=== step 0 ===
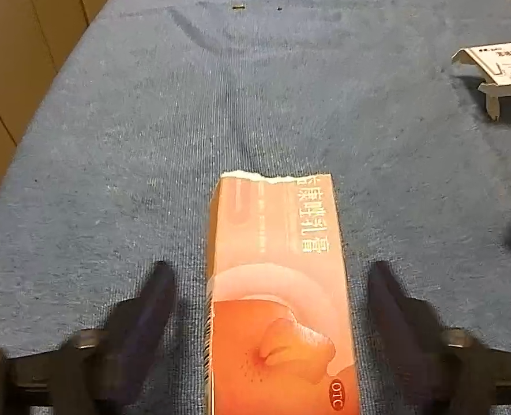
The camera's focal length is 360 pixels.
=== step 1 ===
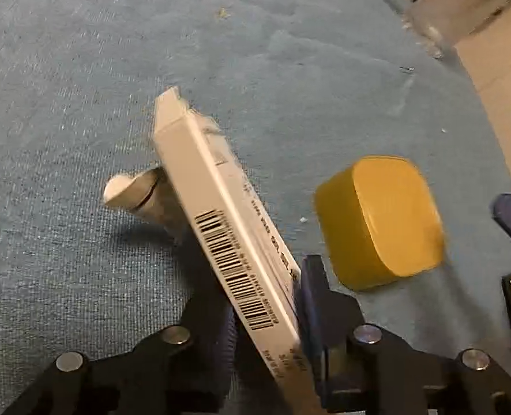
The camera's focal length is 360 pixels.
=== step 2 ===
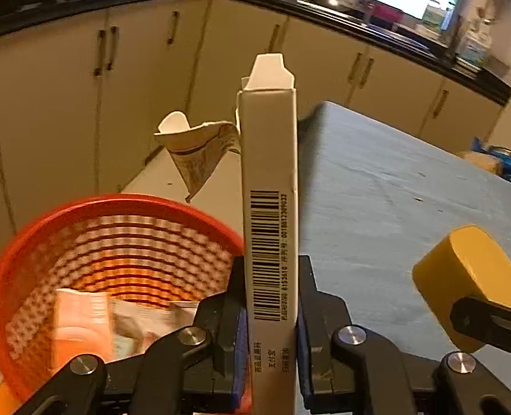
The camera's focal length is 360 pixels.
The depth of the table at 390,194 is 0.426 metres.
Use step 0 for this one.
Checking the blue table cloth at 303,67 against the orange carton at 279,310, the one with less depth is the orange carton.
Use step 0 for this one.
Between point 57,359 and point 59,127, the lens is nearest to point 57,359.
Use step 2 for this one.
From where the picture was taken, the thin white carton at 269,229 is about 0.084 metres away.
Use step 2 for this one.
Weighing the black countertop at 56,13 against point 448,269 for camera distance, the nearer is point 448,269.
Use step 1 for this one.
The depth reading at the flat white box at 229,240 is 0.093 metres.
